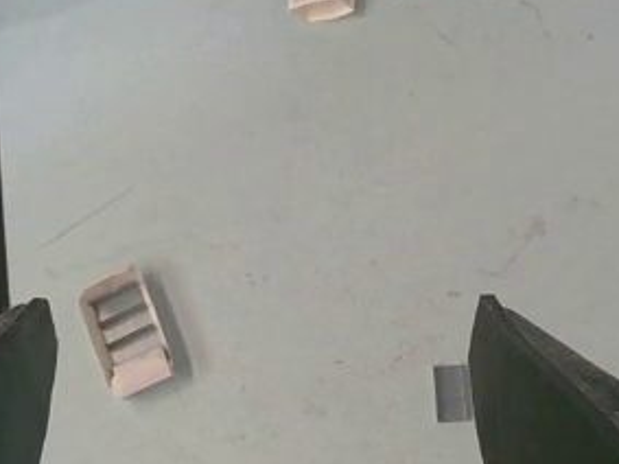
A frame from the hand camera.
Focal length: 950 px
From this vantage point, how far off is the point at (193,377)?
Approx. 451 millimetres
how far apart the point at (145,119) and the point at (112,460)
Approx. 191 millimetres
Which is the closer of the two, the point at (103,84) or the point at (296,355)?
The point at (296,355)
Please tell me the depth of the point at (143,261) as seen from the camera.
Approx. 485 millimetres
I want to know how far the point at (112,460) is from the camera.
Approx. 438 millimetres
